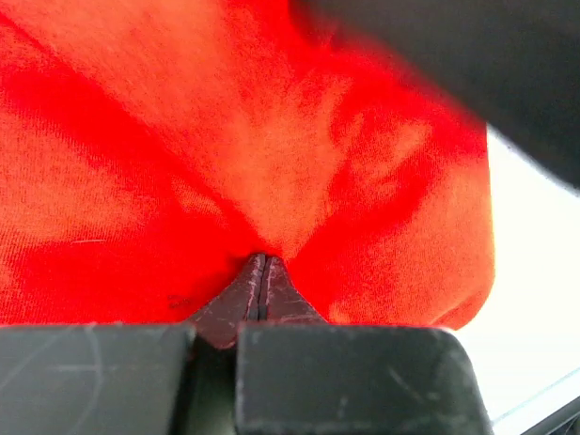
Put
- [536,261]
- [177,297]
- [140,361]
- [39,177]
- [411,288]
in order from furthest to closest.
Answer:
[536,261]
[411,288]
[177,297]
[39,177]
[140,361]

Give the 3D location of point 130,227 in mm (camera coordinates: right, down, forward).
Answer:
(-54, 4, 123)

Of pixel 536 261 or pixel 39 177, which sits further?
pixel 536 261

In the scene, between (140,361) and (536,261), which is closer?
(140,361)

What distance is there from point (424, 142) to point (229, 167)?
81 millimetres

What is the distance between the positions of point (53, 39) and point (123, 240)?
6.4 cm

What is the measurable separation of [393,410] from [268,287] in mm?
77

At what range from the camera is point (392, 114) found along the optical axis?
0.490ft

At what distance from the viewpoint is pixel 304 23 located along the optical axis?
0.128m

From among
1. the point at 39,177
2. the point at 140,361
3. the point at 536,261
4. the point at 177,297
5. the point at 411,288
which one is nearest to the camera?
the point at 140,361

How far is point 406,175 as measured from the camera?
15.5 cm

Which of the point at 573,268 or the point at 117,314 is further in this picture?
the point at 573,268

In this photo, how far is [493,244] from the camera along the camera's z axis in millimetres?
172

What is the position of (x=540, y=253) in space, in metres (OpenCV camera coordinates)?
(0.161, 0.023, 0.240)

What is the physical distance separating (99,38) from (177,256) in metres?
0.074

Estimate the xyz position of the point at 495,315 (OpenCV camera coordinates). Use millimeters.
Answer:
(133, 63, 238)

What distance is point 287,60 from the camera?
0.438 ft

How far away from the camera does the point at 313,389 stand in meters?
0.031

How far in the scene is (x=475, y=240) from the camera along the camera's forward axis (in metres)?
0.167

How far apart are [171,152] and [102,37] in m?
0.039

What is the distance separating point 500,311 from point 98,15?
26.4 cm

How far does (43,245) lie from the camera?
11.4 cm

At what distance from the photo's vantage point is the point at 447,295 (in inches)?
6.41
